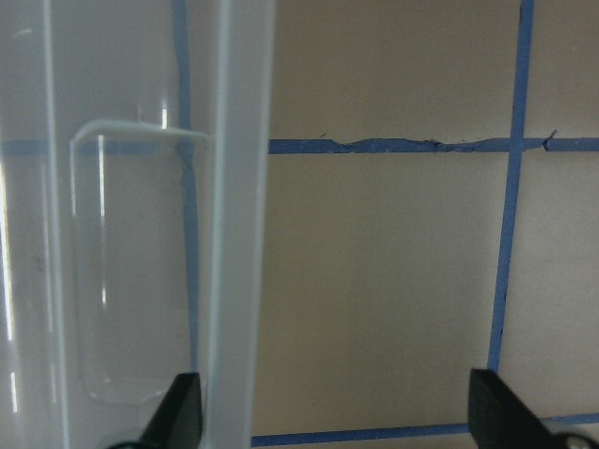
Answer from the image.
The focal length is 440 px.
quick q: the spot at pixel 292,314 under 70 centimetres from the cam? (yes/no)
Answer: Yes
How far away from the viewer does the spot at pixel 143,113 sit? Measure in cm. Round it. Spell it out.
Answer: Thirty centimetres
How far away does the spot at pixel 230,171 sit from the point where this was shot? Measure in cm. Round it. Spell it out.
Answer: Thirty-one centimetres
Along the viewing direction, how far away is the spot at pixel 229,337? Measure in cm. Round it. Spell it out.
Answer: Thirty-four centimetres
